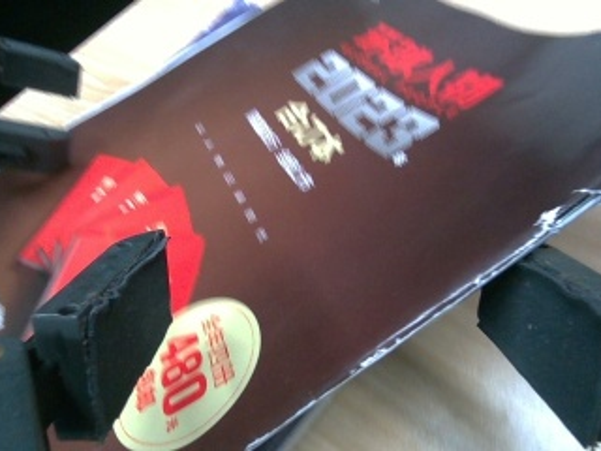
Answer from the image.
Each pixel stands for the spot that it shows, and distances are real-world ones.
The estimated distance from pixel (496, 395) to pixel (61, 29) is 1472 millimetres.
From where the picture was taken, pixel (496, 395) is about 132 millimetres away.
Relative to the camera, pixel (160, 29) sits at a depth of 350 millimetres.
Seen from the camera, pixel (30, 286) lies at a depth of 164 millimetres.
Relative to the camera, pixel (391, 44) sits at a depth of 178 millimetres.
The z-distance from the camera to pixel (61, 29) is 1198 millimetres.
